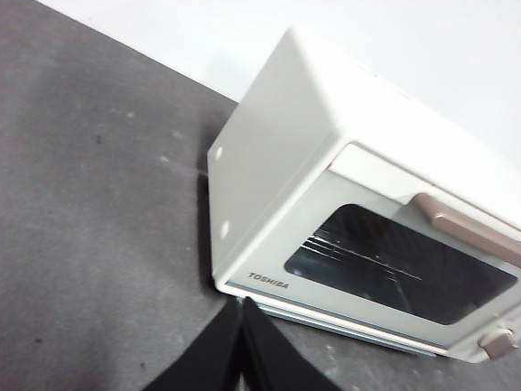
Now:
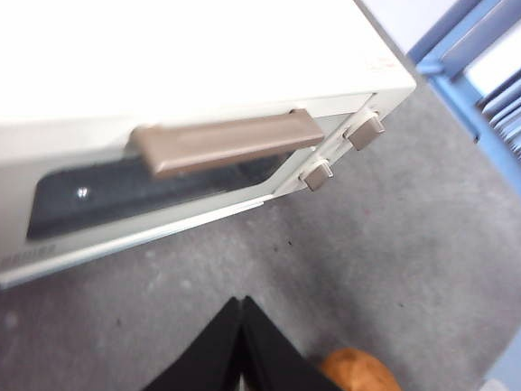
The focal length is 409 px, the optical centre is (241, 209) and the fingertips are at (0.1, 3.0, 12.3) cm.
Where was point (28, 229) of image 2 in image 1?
[292, 255]
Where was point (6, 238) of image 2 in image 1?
[278, 253]
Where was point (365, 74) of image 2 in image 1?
out of view
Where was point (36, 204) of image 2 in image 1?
[318, 230]
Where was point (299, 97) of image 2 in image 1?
out of view
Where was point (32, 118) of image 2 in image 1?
[382, 150]
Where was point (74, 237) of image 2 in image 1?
[304, 288]
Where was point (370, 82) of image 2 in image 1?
out of view
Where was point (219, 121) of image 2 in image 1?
[468, 216]
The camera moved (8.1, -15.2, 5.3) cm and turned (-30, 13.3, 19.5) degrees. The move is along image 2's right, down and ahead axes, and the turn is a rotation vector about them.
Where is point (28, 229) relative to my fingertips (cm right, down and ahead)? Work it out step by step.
In image 1: (292, 255)
Lens distortion: small
With the camera's turn undone = (292, 255) rotated by (30, -13.3, -19.5) degrees = (171, 29)
Disparity in y = 29 − 229 = -200 px
Pixels from centre = 29 − 209 = -180 px
Depth = (focal length × move down − pixels from centre × move ahead) / disparity = (409 × (-15.2) − (-180) × 5.3) / (-200) = (-6216.8 − (-954)) / (-200) = -5262.8 / (-200) = 26.3 cm
Right of the camera = (x − centre x) × depth / focal length = (28 − 241) × 26.3 / 409 = -13.7 cm
Down from the camera = (y − centre y) × depth / focal length = (229 − 209) × 26.3 / 409 = 1.3 cm
Offset = (right, down, depth) − fingertips = (-13.7, 1.3, 26.3) − (0.1, 3.0, 12.3) = (-13.8, -1.7, 14.0) cm
Between the fingers? no
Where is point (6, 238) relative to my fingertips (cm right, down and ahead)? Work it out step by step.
In image 1: (278, 253)
Lens distortion: small
With the camera's turn undone = (278, 253) rotated by (30, -13.3, -19.5) degrees = (155, 32)
Disparity in y = 32 − 238 = -206 px
Pixels from centre = 32 − 209 = -177 px
Depth = (focal length × move down − pixels from centre × move ahead) / disparity = (409 × (-15.2) − (-177) × 5.3) / (-206) = (-6216.8 − (-938.1)) / (-206) = -5278.7 / (-206) = 25.6 cm
Right of the camera = (x − centre x) × depth / focal length = (6 − 241) × 25.6 / 409 = -14.7 cm
Down from the camera = (y − centre y) × depth / focal length = (238 − 209) × 25.6 / 409 = 1.8 cm
Offset = (right, down, depth) − fingertips = (-14.7, 1.8, 25.6) − (0.1, 3.0, 12.3) = (-14.8, -1.2, 13.3) cm
Between the fingers? no
